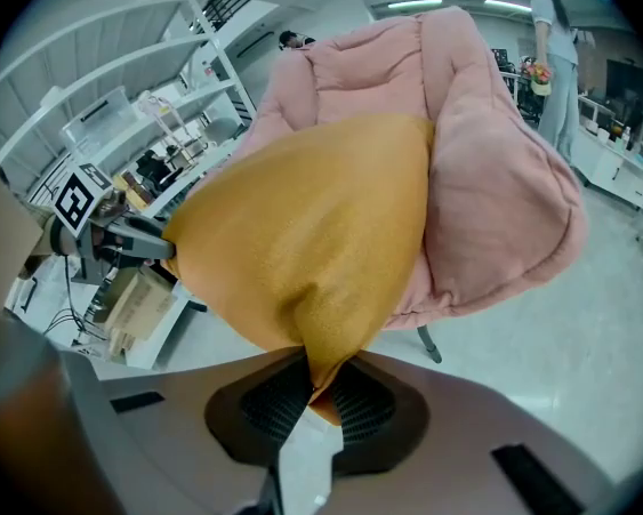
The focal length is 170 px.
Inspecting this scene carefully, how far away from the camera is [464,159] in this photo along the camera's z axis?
0.384ft

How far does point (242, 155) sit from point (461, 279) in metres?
0.504

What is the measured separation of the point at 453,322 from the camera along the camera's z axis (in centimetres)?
47.5

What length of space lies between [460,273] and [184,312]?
4.912 ft

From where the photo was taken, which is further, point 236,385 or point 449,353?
point 449,353

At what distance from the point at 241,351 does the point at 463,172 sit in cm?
95.6

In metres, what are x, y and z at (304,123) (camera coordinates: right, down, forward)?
(-0.056, -0.433, 0.475)

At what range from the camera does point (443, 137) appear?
0.166m

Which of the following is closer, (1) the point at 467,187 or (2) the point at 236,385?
(2) the point at 236,385

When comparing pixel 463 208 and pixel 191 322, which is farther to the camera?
pixel 191 322

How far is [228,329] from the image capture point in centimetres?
83.2

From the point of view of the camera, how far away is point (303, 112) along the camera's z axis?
1.513ft

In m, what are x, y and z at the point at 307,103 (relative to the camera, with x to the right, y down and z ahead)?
(-0.046, -0.508, 0.455)

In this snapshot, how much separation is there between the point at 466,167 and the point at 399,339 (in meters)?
0.547

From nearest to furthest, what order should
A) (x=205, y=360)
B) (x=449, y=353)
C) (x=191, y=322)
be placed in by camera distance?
(x=449, y=353), (x=205, y=360), (x=191, y=322)

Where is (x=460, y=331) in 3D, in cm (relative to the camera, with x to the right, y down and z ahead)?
(46.1, 24.5, 44.8)

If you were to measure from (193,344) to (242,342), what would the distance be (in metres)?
0.400

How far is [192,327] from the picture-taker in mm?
920

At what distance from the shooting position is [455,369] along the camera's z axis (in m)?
0.386

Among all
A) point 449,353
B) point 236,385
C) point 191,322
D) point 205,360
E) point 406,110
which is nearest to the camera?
point 236,385

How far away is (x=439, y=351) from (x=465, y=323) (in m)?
0.136

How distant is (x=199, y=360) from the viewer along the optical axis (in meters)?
0.752

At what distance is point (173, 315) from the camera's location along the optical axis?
0.786m
